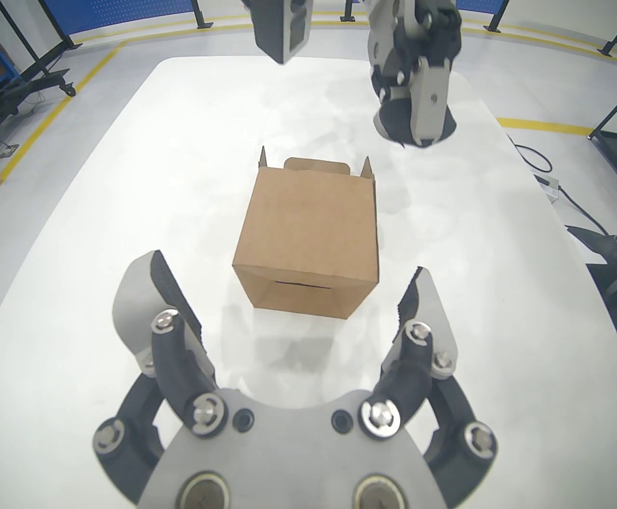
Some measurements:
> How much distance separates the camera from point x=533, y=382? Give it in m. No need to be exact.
0.17 m
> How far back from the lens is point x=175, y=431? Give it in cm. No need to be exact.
15 cm
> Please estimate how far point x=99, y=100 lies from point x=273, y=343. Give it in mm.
2317 mm
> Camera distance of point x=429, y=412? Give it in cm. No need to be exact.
16 cm
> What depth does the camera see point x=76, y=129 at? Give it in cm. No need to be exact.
139 cm
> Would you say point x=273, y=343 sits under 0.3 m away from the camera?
Yes
